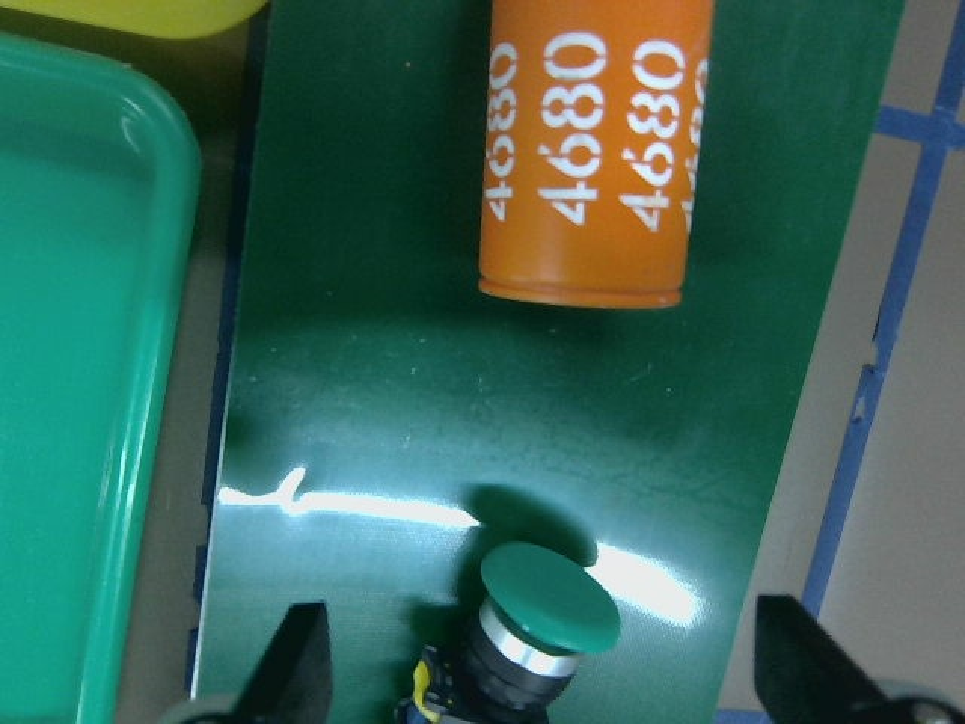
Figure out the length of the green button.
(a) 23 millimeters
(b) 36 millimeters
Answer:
(b)
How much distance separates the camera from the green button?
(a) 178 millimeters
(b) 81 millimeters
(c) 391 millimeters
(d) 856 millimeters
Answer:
(a)
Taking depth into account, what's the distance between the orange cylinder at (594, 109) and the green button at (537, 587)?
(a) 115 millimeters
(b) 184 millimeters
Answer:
(a)
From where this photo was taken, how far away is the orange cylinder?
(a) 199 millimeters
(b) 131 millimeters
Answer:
(b)
